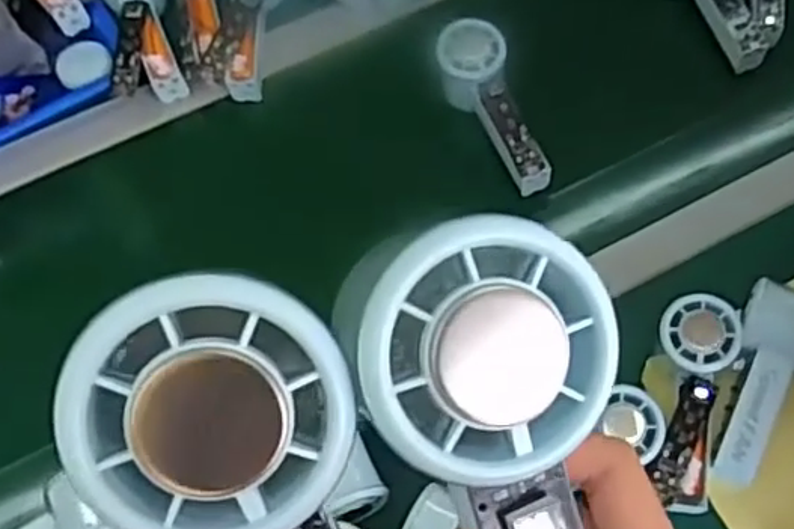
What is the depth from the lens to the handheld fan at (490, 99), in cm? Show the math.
Opposite edges: (458, 19), (522, 196)
True size across the line of sight ≈ 15.9 cm
Size in the image = √((522 − 458)² + (196 − 19)²) = 188 px
Focal length ≈ 870 px
Distance from the camera = focal length × true size ÷ size in the image = 870 × 15.9 ÷ 188 = 73.6 cm
